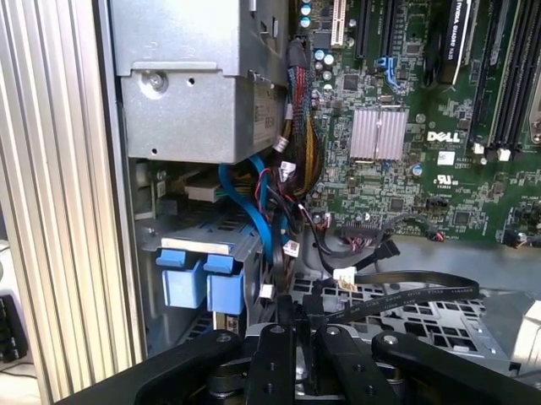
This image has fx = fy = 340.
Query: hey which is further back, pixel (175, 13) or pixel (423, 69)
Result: Pixel (423, 69)
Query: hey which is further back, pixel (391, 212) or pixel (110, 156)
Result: Pixel (391, 212)
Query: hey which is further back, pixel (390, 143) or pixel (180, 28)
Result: Pixel (390, 143)
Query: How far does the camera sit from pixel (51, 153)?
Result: 38.7 cm
